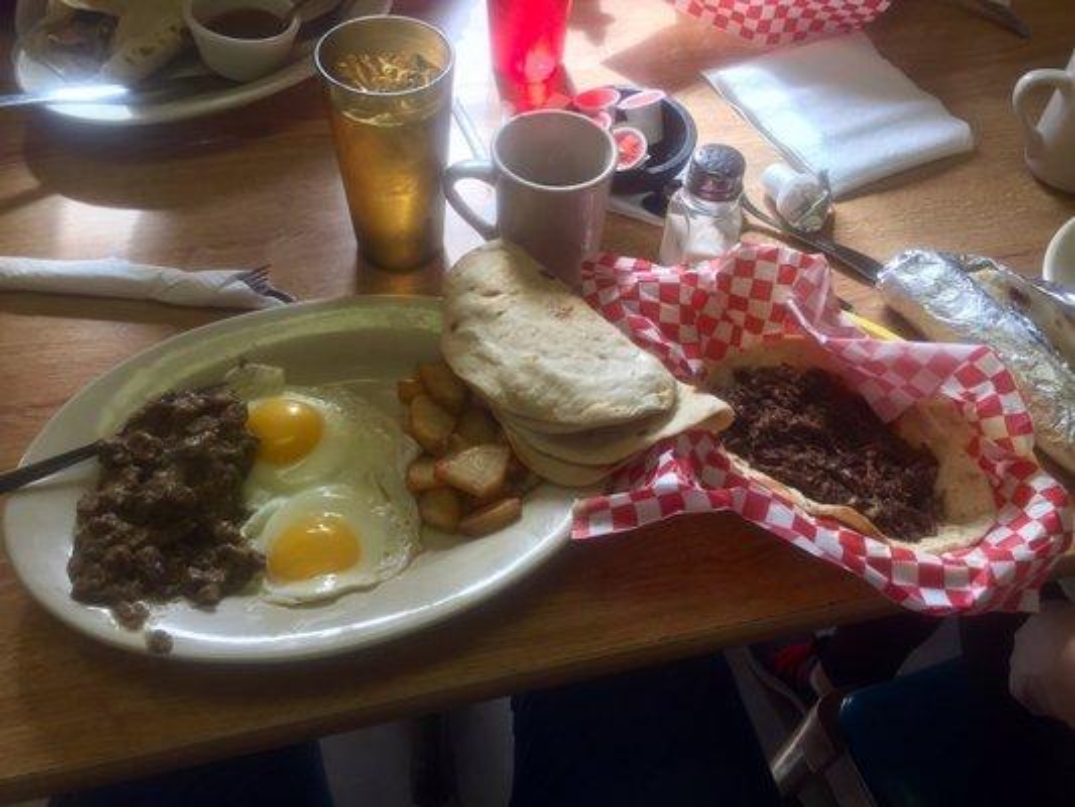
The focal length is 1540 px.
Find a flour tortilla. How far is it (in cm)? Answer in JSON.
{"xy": [914, 430], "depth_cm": 76.2}
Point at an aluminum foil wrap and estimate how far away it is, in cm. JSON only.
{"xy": [991, 325], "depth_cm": 78.8}
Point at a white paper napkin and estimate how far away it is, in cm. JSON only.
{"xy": [842, 111], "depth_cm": 94.6}
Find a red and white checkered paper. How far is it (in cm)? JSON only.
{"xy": [876, 374], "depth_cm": 75.6}
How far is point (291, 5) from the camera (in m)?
0.925
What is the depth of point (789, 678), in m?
1.099
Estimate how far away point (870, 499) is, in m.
0.732
